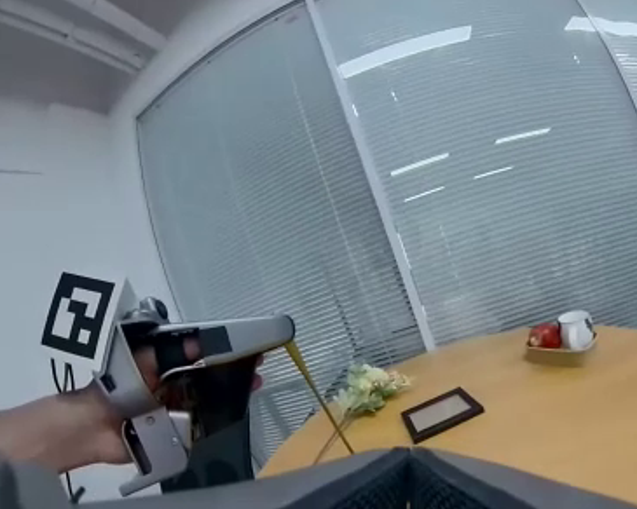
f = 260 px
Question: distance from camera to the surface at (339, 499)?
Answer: 5.5 cm

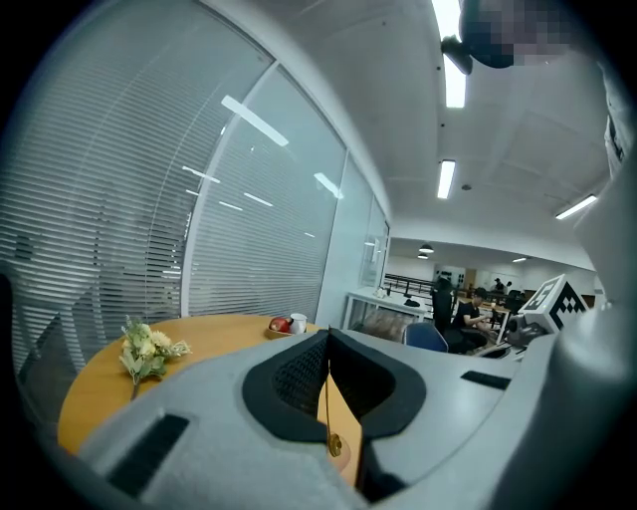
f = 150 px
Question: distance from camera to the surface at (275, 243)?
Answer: 91.1 cm

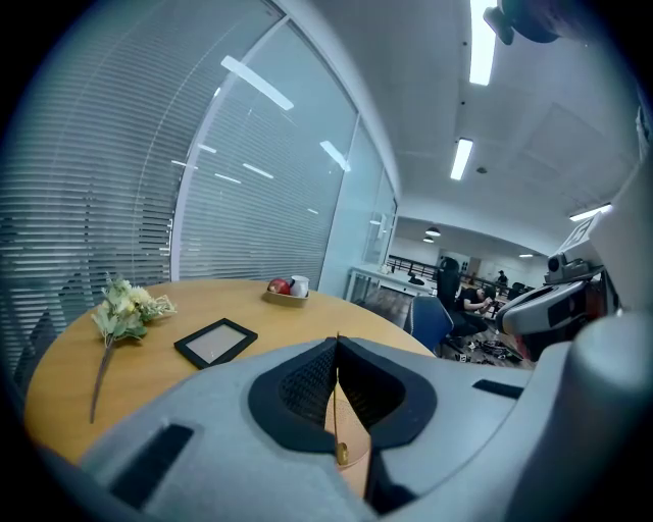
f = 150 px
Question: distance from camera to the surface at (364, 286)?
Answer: 267.0 cm

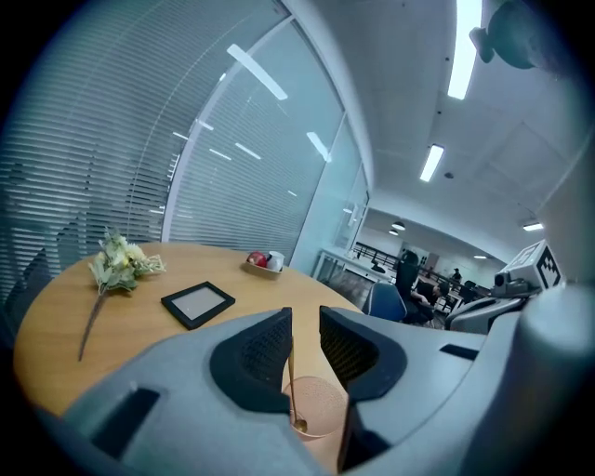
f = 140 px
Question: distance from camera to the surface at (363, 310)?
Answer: 75.9 cm

